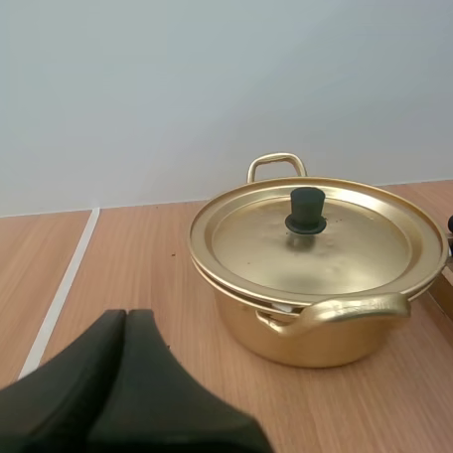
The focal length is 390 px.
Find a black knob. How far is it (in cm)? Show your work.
Position in the image: (304, 221)
Edges: (305, 187), (305, 233)
Apparent span = 233 − 187 = 46 px
Actual span ≈ 3.2 cm
Depth = focal length × actual span / apparent span = 390 × 3.2 / 46 = 27.1 cm
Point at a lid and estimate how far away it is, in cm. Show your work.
Position in the image: (276, 248)
Edges: (210, 202), (425, 286)
Apparent span = √((425 − 210)² + (286 − 202)²) = 231 px
Actual span ≈ 16.8 cm
Depth = focal length × actual span / apparent span = 390 × 16.8 / 231 = 28.4 cm
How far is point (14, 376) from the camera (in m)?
0.287
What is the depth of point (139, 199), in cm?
50.1
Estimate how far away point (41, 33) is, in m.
0.398
